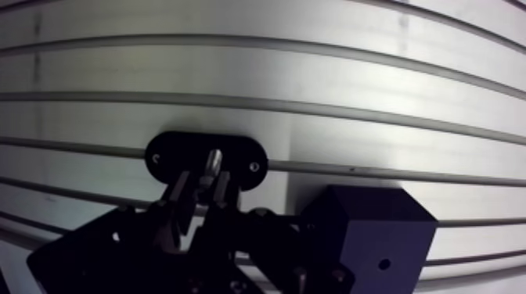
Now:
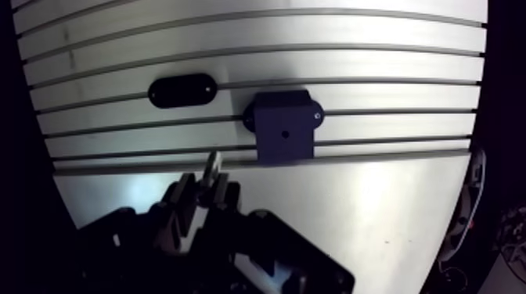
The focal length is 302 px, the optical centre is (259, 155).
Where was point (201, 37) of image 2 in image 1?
[256, 73]
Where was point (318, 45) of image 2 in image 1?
[426, 122]
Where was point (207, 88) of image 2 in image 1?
[253, 165]
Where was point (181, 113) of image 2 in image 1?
hidden
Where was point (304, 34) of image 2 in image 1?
[413, 101]
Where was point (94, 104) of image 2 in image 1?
[56, 149]
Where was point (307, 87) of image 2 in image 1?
[403, 184]
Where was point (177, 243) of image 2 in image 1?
on the gripper
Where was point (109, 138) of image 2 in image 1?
[71, 208]
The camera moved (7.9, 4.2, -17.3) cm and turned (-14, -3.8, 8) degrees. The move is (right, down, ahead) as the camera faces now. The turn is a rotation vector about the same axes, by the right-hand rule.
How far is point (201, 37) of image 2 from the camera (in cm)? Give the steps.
In image 1: (256, 73)
Lens distortion: too large to triangulate
Depth by eye ~ 38.6 cm
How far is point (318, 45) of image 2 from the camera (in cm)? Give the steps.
In image 1: (426, 122)
Lens distortion: too large to triangulate
Depth by eye ~ 39.3 cm
